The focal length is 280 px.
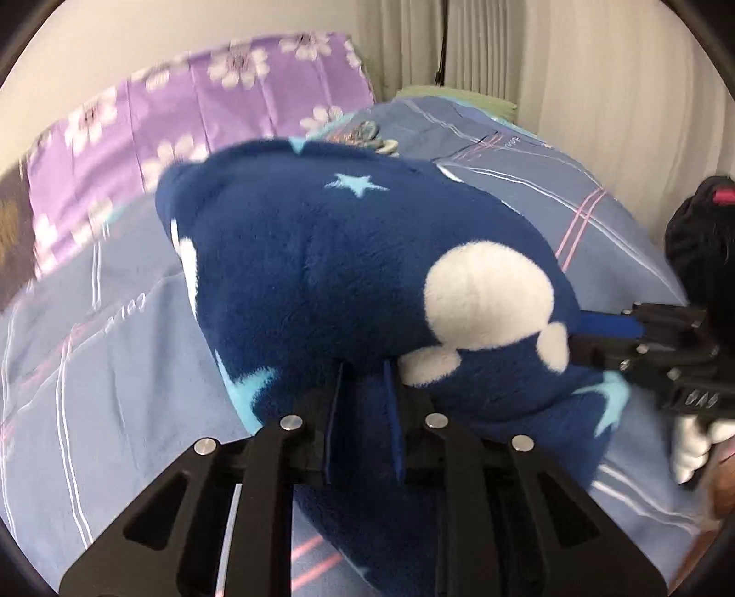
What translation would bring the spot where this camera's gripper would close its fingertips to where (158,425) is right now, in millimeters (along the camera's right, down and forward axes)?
(-135, 47, 5)

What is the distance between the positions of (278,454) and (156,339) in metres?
0.196

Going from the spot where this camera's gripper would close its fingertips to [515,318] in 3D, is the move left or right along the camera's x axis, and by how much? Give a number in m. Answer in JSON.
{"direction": "right", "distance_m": 0.065}

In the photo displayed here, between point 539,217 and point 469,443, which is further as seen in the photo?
point 539,217

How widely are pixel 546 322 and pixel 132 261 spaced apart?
1.869ft

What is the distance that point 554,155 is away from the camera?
0.503m

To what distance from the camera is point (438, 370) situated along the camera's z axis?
10.7cm

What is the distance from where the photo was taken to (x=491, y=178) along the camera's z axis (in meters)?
0.349

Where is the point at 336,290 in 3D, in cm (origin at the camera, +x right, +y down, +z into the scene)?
(-1.1, -0.4, 10.7)

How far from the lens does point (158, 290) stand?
0.233 m

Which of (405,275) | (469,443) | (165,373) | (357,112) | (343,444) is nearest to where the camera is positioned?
(469,443)

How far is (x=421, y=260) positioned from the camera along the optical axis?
11.3cm

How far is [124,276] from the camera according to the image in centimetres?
35.8

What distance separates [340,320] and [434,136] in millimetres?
695

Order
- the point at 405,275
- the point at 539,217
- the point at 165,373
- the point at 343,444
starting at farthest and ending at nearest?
the point at 539,217
the point at 165,373
the point at 405,275
the point at 343,444

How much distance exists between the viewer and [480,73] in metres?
0.810

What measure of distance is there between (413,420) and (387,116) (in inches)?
32.03

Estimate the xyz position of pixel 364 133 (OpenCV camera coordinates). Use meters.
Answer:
(0.000, -0.240, 0.359)

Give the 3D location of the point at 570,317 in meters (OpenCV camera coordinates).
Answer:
(0.106, 0.009, 0.118)

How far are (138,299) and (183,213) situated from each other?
17.5 cm

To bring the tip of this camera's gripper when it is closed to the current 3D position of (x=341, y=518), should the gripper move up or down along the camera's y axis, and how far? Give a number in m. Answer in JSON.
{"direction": "down", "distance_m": 0.040}

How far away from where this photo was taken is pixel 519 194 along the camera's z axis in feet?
1.031

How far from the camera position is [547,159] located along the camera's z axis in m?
0.477

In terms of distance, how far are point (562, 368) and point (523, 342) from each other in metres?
0.030

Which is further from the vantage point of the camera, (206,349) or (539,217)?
(539,217)

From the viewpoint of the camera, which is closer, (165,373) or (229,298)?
(229,298)

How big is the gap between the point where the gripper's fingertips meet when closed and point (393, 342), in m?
0.031
